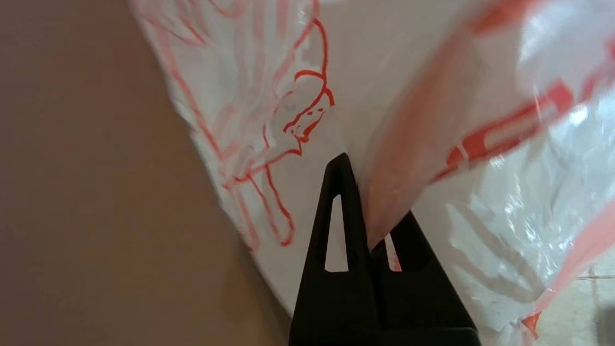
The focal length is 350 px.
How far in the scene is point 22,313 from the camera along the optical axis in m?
0.210

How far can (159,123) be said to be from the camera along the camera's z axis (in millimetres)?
299

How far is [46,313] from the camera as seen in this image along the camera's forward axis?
0.218m

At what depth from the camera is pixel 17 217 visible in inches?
8.44

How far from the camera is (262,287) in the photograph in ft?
1.269

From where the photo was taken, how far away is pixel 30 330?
0.212 metres

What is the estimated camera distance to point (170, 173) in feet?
1.003

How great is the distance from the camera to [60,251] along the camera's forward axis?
0.229 metres

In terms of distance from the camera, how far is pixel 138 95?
29.2 cm
